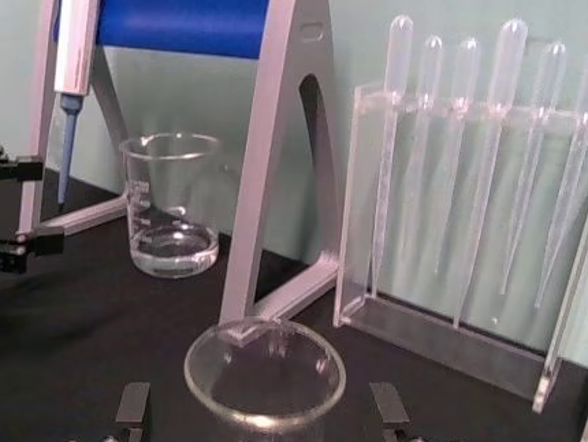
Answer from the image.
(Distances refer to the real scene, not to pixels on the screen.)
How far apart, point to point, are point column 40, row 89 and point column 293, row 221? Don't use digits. twenty-seven centimetres
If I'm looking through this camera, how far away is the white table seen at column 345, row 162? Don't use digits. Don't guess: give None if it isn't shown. None
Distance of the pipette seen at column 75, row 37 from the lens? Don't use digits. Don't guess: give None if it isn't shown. forty-four centimetres
